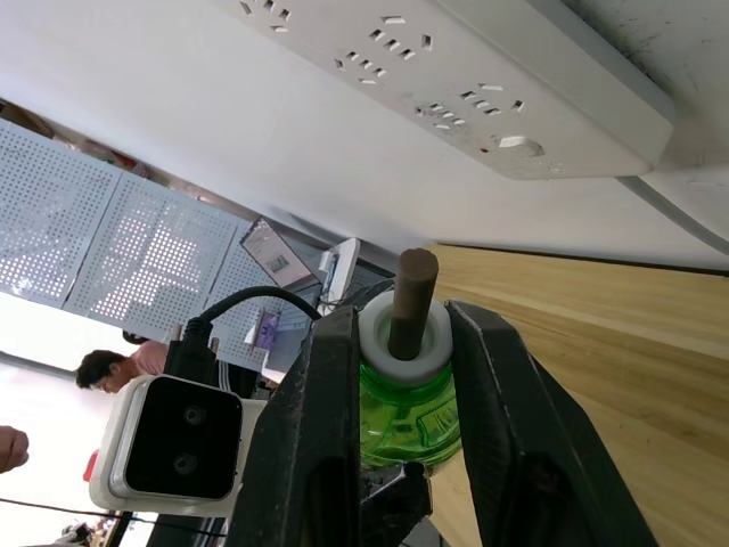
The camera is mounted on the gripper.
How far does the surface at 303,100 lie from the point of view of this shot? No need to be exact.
12 inches
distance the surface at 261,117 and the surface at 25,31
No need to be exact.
9 inches
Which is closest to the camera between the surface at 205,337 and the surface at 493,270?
the surface at 205,337
